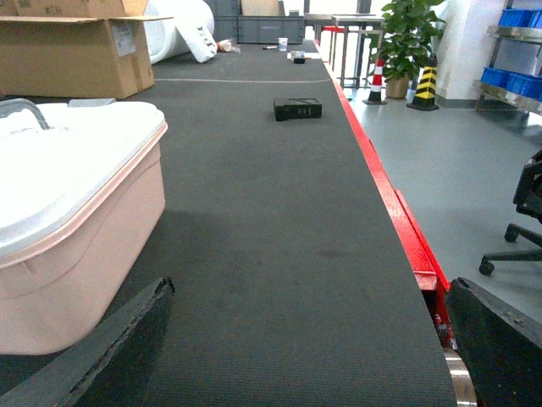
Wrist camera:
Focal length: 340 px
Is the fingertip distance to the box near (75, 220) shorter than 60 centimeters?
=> yes
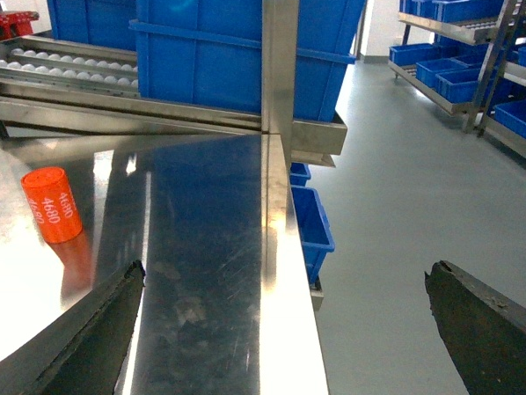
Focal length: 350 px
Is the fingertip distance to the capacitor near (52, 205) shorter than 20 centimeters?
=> no
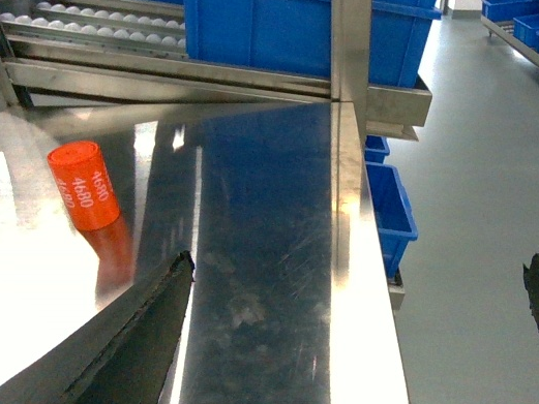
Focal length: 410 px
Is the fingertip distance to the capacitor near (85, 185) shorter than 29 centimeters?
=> no
